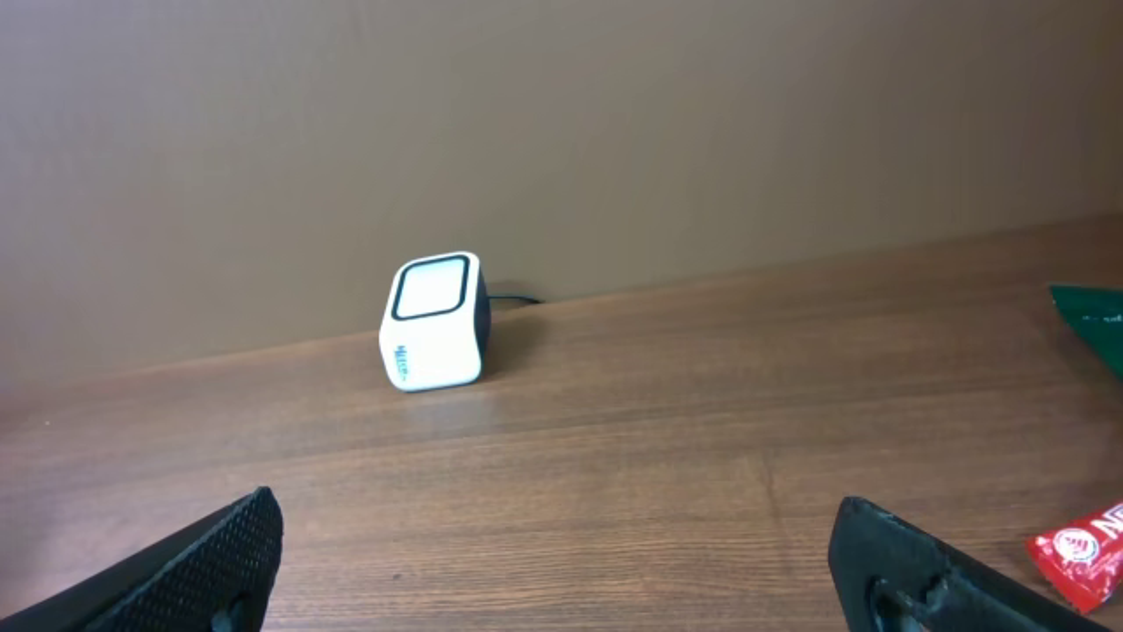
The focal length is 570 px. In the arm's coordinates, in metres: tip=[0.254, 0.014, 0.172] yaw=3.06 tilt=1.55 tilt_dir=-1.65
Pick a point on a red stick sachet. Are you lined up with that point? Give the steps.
Red stick sachet: pixel (1074, 552)
Going straight down, the gripper lands: below the picture
Error right in the picture: about 0.201 m
Error up in the picture: about 0.114 m
Picture right, in the arm's axes = (cos(yaw), sin(yaw)) = (cos(3.06), sin(3.06)) = (-0.997, 0.082)
Picture up, in the arm's axes = (-sin(yaw), cos(yaw)) = (-0.082, -0.997)
Move = error right * picture right + error up * picture up = 0.201 * (-0.997, 0.082) + 0.114 * (-0.082, -0.997) = (-0.210, -0.097) m
Goal = tip + move = (0.254, 0.014) + (-0.210, -0.097) = (0.044, -0.083) m
Distance to move = sqrt((-0.210)^2 + (-0.097)^2) = 0.231 m
Lined up (within 0.02 m)? 0.231 >= 0.02, so no
